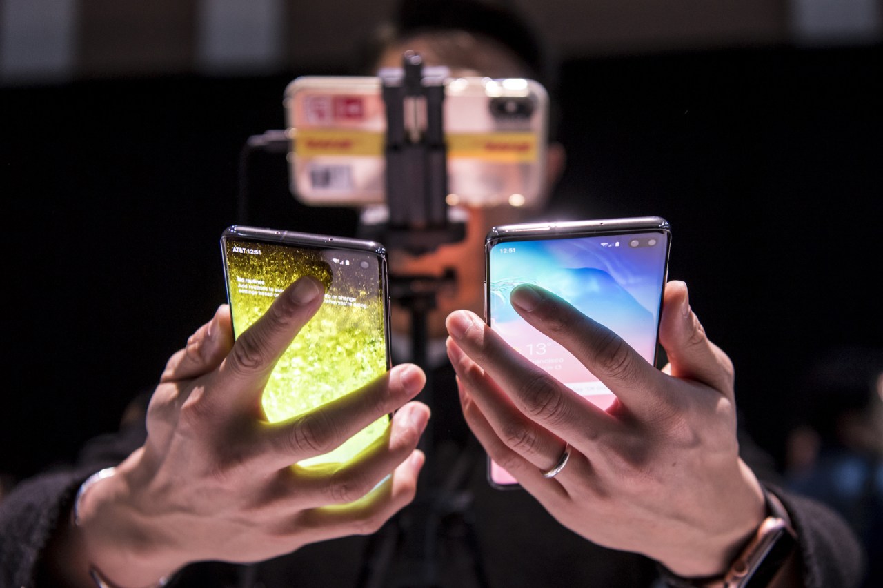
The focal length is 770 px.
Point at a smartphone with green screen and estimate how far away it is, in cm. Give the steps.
Location: (328, 332)
Opposite edges: (281, 231), (364, 449)
Apparent size = sqrt((364 - 281)**2 + (449 - 231)**2) = 233 px
True size ~ 9.8 cm
Distance from the camera = focal length * true size / apparent size = 770 * 9.8 / 233 = 32.4 cm
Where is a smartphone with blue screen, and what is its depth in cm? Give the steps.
Location: (586, 282)
Opposite edges: (490, 481), (649, 216)
Apparent size = sqrt((649 - 490)**2 + (481 - 216)**2) = 309 px
True size ~ 12.8 cm
Distance from the camera = focal length * true size / apparent size = 770 * 12.8 / 309 = 31.9 cm
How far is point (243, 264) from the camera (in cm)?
32.3
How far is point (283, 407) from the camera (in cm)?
34.1
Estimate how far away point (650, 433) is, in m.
0.32
